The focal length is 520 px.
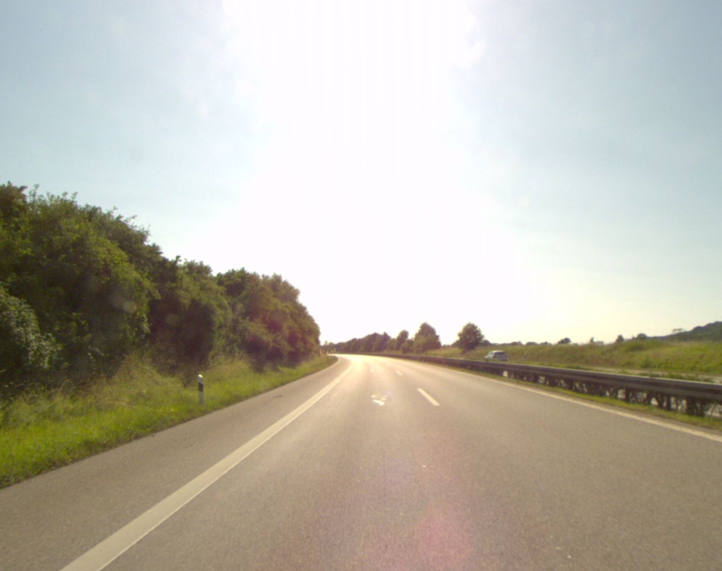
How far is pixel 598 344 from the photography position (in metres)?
64.2

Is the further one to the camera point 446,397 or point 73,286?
point 73,286

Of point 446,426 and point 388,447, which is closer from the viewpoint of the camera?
point 388,447

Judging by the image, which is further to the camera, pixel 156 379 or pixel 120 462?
pixel 156 379

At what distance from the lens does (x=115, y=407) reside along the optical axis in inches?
620

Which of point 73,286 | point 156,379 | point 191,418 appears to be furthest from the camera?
point 156,379

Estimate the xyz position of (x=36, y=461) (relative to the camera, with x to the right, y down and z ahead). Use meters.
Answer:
(-4.73, 2.59, 7.60)

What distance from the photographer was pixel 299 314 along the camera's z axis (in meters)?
62.7

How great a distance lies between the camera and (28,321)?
45.5 feet

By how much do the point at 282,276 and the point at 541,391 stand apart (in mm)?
58118

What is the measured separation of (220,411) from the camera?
14.6m

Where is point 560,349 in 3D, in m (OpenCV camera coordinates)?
(26.34, 8.49, 66.65)

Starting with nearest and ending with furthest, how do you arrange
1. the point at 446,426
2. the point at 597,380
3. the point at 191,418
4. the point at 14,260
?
the point at 446,426 < the point at 191,418 < the point at 597,380 < the point at 14,260

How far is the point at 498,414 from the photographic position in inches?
488

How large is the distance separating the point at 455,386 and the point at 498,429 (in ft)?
40.3

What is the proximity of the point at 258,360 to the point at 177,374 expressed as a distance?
51.9 feet

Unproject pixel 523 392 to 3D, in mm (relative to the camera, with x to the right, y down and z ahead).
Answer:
(5764, 3805, 17792)

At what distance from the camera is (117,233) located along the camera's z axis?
79.2ft

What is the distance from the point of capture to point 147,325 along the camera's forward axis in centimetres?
2157

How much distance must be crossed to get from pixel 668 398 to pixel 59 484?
11.1 meters

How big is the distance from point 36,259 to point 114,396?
484 cm

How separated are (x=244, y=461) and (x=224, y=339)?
89.0 ft

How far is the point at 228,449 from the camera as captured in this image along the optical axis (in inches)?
353
